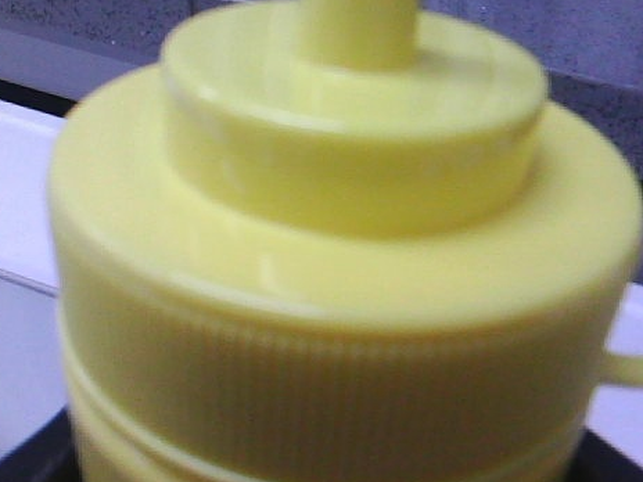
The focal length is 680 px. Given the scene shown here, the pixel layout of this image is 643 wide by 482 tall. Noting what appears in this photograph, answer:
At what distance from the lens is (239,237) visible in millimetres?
56

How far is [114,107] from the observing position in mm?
72

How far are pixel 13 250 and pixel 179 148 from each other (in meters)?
0.282

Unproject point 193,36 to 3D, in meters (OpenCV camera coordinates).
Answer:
(-0.012, -0.020, 0.066)

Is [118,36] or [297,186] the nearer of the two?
[297,186]

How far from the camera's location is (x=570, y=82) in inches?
11.50

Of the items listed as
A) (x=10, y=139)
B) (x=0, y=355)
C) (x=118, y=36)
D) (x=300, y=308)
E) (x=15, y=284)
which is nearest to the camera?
(x=300, y=308)

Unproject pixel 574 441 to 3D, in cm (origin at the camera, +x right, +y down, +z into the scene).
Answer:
(2.7, 2.2, 7.5)

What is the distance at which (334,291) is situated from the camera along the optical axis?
0.053m

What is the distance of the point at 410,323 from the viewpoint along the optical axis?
0.052 meters

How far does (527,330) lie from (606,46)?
308 mm

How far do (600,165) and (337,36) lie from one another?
0.032 metres

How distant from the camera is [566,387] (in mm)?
65

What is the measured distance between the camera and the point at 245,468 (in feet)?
0.194

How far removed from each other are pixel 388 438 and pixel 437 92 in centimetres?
3.0

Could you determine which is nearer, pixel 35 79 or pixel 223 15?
pixel 223 15

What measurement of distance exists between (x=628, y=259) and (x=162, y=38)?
32.6 cm

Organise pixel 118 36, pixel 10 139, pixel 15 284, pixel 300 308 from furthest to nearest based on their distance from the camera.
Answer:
pixel 10 139 → pixel 118 36 → pixel 15 284 → pixel 300 308

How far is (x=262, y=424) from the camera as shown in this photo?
0.056 meters

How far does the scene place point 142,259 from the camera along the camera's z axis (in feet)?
0.178

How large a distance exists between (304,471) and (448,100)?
1.34 inches

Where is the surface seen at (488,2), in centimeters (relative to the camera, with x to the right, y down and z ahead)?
(8.8, -12.6, 36.4)

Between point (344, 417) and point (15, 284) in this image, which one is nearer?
point (344, 417)
